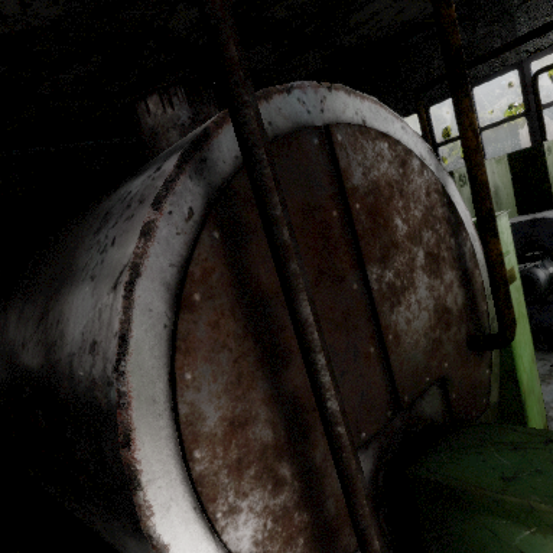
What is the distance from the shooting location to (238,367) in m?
2.27

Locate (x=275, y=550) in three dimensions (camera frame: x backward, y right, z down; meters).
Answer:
(-2.26, -0.01, 1.43)

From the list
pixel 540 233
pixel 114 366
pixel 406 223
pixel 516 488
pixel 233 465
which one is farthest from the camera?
pixel 540 233

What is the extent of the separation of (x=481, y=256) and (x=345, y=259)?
75.1 inches

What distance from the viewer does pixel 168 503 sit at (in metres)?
1.97

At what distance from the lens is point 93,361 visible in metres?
2.11

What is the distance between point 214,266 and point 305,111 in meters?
1.21

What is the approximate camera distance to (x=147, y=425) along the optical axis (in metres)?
1.96

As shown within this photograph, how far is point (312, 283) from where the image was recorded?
2.68 metres

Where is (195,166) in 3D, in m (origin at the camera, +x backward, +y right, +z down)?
(-2.30, -0.40, -0.52)

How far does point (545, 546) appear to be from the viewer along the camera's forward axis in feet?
7.25

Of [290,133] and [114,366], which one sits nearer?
[114,366]

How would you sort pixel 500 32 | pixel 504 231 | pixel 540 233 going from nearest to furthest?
pixel 504 231 < pixel 540 233 < pixel 500 32

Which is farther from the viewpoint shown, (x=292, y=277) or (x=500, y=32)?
(x=500, y=32)

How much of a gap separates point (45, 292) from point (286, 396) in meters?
1.78

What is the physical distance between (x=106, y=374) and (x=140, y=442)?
33 cm

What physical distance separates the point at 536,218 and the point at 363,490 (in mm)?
6567

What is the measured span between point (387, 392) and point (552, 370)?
4.56 meters

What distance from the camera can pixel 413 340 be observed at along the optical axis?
3297mm

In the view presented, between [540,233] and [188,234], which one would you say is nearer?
[188,234]

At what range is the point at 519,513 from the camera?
2262mm

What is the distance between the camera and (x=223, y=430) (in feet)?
7.08

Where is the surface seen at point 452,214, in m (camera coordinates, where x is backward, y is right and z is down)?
(-3.84, 1.42, -0.48)
